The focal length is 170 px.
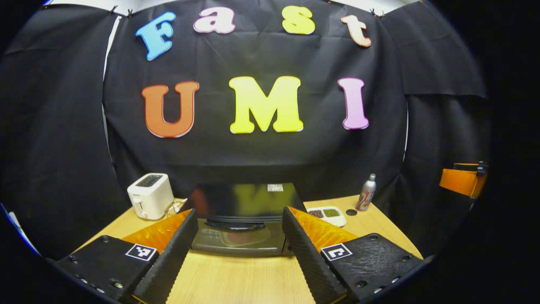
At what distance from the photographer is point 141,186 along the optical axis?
0.478 m

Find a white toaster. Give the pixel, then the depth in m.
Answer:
(151,203), 0.474 m

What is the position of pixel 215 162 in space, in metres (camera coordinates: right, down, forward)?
(-0.248, 0.057, 0.749)

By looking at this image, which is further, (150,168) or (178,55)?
(150,168)

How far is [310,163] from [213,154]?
458 millimetres

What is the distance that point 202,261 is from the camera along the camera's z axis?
363mm

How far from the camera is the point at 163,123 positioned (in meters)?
0.680

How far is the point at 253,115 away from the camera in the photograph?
2.427 ft

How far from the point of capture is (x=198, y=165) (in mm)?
740

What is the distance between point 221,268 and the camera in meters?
0.347

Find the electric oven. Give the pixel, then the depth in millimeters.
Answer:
(239, 222), 340 millimeters

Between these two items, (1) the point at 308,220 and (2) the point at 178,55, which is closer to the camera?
(1) the point at 308,220

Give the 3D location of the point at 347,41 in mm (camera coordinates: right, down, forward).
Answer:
(454, -653, 668)

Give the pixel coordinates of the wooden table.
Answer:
(234, 286)

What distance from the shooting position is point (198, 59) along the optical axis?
0.631m

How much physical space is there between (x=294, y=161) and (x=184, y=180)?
0.538 metres

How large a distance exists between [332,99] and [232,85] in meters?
0.479

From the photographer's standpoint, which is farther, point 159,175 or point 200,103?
point 200,103

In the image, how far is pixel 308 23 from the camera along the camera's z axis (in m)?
0.643
